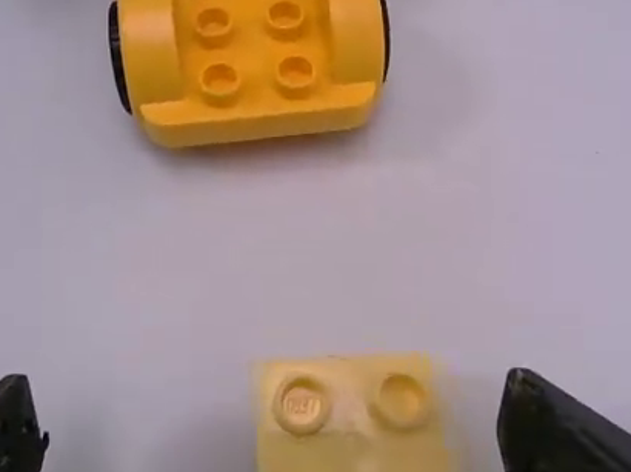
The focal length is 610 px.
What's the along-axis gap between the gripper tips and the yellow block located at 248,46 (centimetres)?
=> 6.4 centimetres
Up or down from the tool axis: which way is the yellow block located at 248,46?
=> up
